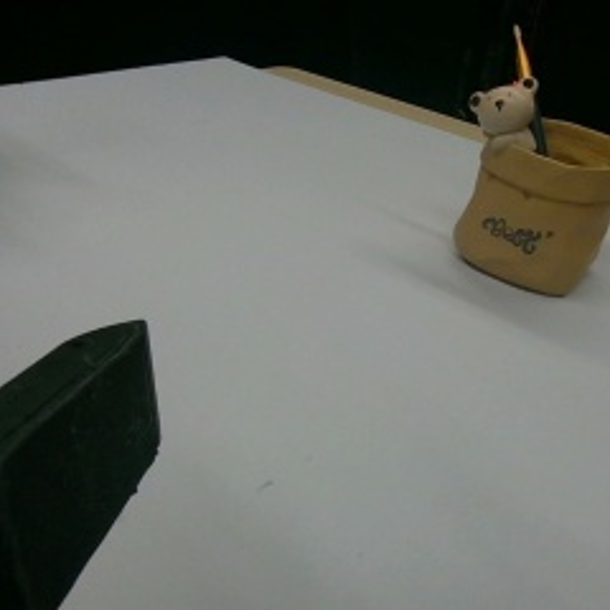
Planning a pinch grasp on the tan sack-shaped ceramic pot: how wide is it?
approx. 7.3 cm
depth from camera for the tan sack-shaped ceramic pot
approx. 28.8 cm
